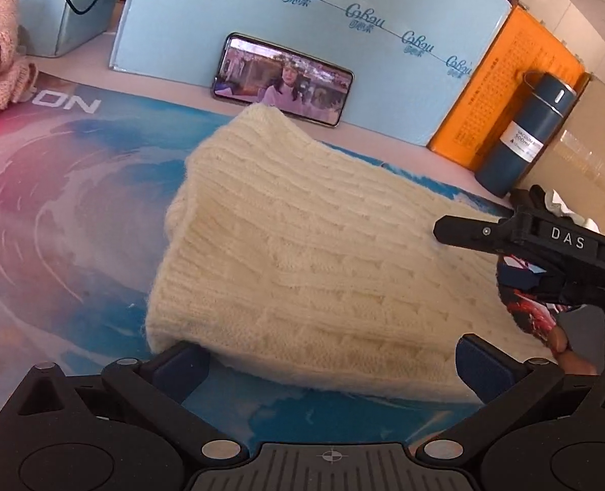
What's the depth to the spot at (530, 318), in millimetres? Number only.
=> 302
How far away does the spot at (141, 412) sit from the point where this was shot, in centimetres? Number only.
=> 7.1
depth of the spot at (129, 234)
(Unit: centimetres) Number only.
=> 19.5
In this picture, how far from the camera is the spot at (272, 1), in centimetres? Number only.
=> 35.2
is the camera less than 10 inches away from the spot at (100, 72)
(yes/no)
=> No.
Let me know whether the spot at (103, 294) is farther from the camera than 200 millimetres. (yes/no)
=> No.
